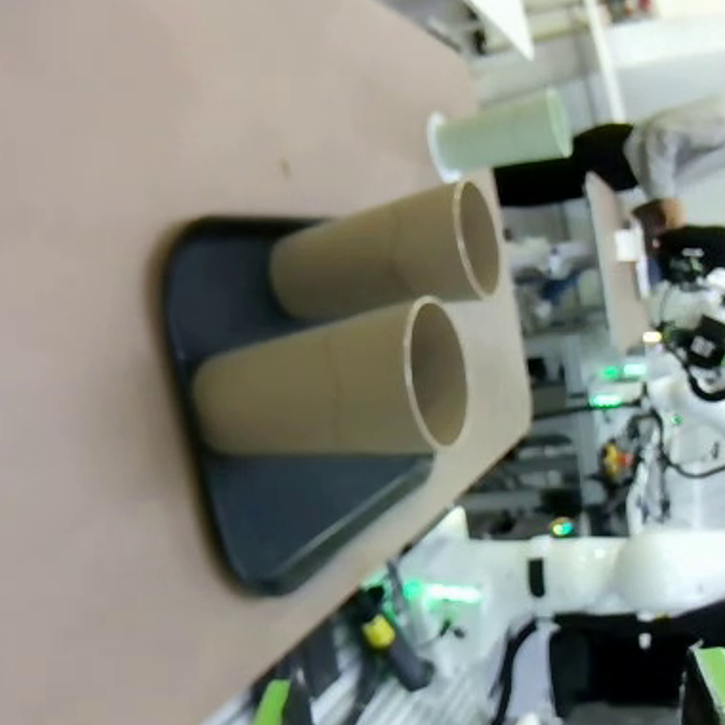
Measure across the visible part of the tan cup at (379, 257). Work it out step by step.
Actual span ≈ 17.0 cm
Opposite edges: (272, 279), (497, 234)
Span in the image = √((497 - 272)² + (279 - 234)²) = 229 px
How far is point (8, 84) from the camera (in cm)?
29.0
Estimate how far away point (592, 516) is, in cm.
231.9
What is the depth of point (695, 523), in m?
2.325
